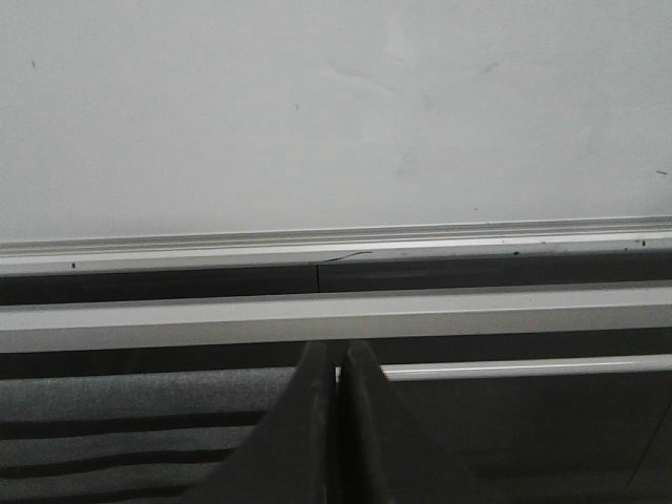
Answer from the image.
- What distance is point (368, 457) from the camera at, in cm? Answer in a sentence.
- Its depth is about 7.1 cm.
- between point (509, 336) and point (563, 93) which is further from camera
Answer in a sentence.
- It's point (509, 336).
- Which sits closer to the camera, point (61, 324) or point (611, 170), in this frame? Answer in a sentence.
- Point (611, 170) is closer to the camera.
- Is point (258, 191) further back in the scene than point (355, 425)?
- Yes.
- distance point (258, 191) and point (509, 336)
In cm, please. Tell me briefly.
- ~17.8 cm
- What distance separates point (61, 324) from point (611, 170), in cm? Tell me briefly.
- Somewhere around 29.6 cm.
